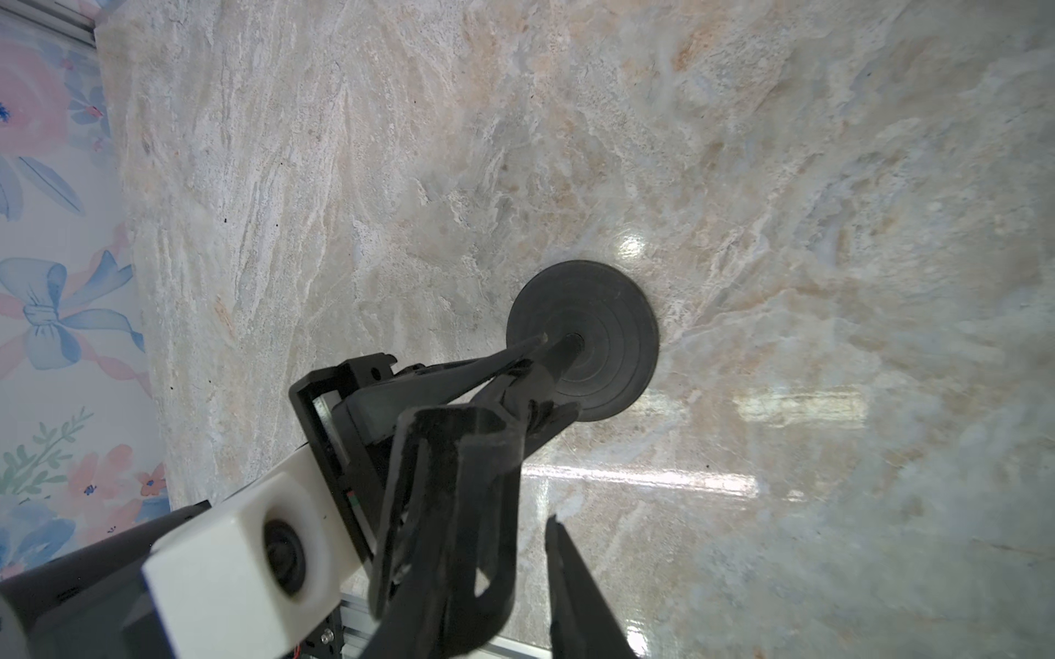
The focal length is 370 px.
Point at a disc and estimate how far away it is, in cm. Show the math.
Pixel: (580, 298)
Edge pixels: (537, 274), (639, 394)
Apparent span = √((639 - 537)² + (394 - 274)²) = 157 px
Physical span ≈ 11.5 cm
Distance = focal length × physical span / apparent span = 370 × 11.5 / 157 = 27.1 cm
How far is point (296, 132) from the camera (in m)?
0.388
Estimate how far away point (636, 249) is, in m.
0.268
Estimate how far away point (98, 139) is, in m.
0.566
